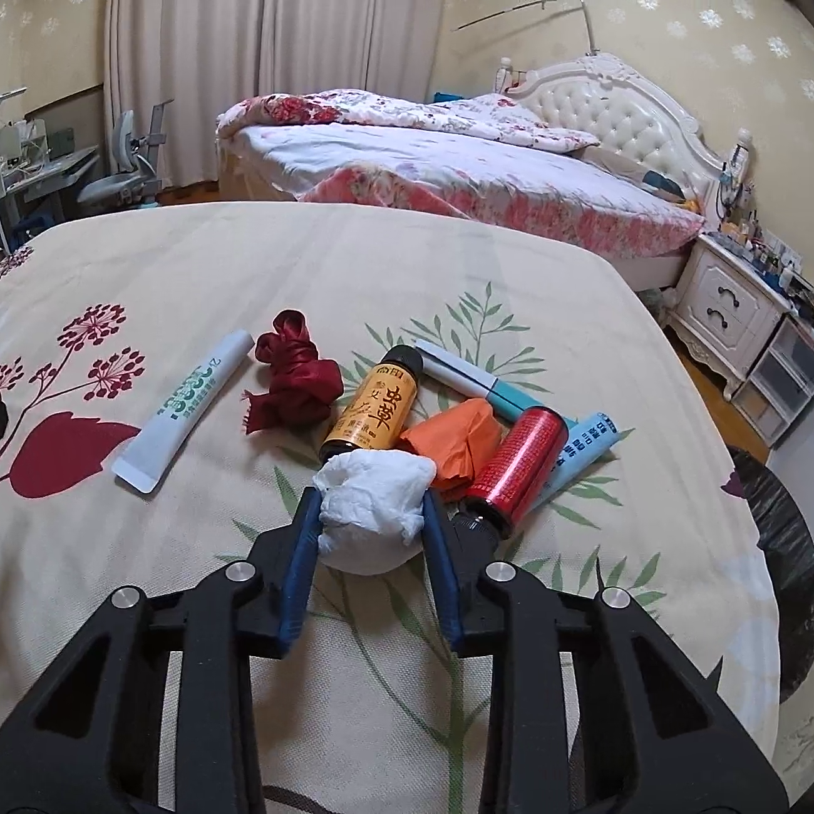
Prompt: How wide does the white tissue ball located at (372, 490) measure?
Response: about 1.2 inches

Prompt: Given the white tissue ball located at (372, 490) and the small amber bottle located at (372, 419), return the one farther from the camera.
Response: the small amber bottle

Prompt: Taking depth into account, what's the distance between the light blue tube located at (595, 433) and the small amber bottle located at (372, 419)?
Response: about 4.3 inches

